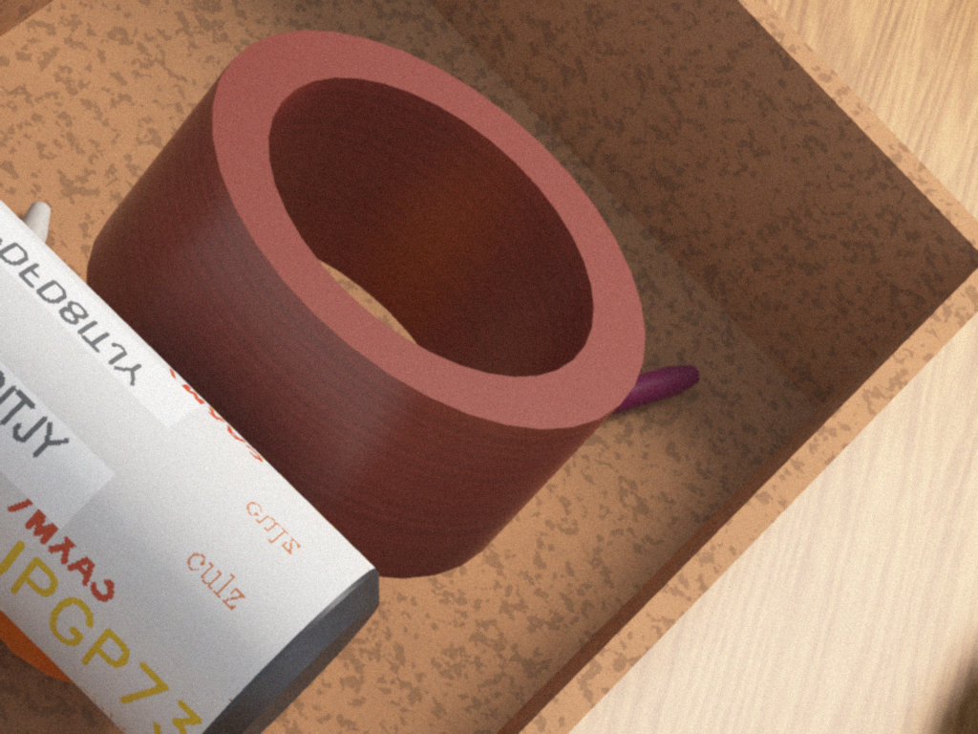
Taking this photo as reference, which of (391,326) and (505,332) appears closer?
(505,332)

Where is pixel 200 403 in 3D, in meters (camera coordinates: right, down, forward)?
(-0.052, 0.007, 0.676)

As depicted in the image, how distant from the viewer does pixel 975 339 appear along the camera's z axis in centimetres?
92.7

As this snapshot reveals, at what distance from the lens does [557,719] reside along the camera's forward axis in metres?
0.71

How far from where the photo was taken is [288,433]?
0.70 meters

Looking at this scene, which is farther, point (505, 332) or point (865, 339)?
point (865, 339)

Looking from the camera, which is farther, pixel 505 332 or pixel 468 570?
pixel 468 570

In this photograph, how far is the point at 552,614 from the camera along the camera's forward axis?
81.9 centimetres

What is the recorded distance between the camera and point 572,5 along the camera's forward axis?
2.838 ft

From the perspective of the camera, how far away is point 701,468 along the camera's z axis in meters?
0.86

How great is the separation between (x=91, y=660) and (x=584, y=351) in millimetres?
124

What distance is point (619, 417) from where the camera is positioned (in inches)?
33.70

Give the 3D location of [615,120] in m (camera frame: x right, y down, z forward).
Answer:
(0.030, -0.058, 0.876)

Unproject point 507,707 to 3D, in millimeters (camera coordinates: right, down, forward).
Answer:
(4, 73, 801)

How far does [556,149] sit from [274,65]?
16.8 cm

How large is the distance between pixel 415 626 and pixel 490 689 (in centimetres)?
2.1

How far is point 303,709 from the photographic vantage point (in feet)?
2.55

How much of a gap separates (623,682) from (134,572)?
19.6 cm

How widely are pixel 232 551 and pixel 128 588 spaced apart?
1.9 centimetres

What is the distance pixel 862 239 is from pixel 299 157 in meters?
0.15

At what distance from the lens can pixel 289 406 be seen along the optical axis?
0.70 m
